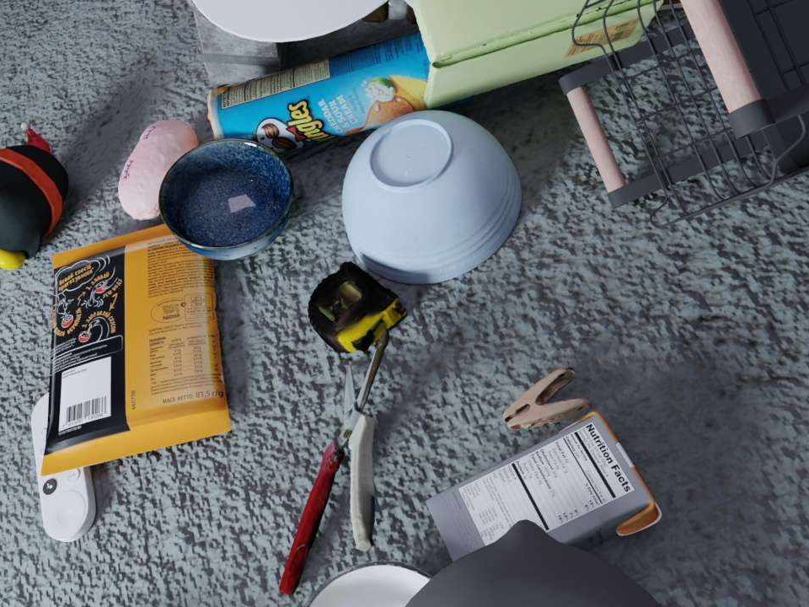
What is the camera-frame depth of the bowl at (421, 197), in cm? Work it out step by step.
Edges: (342, 196), (522, 196)
Physical size parallel to the image plane ≈ 14.4 cm
Apparent size = 522 - 342 = 180 px
Focal length ≈ 770 px
Depth = focal length × physical size / apparent size = 770 × 14.4 / 180 = 61.6 cm
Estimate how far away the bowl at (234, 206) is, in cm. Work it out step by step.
Edges: (158, 198), (293, 198)
Physical size parallel to the image plane ≈ 11.8 cm
Apparent size = 293 - 158 = 135 px
Depth = focal length × physical size / apparent size = 770 × 11.8 / 135 = 67.3 cm
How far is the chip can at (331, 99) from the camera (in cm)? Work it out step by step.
Edges: (212, 132), (429, 70)
Physical size parallel to the image plane ≈ 20.1 cm
Apparent size = √((429 - 212)² + (132 - 70)²) = 226 px
Depth = focal length × physical size / apparent size = 770 × 20.1 / 226 = 68.5 cm
